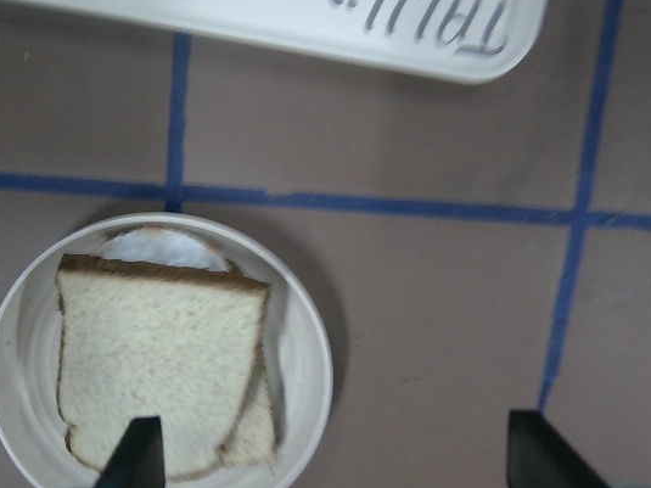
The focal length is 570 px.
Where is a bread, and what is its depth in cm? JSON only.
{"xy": [161, 338], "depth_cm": 30.3}
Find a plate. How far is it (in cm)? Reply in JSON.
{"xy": [23, 348], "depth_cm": 33.8}
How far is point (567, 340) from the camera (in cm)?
35.6
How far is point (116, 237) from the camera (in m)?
0.316
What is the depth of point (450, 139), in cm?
33.3
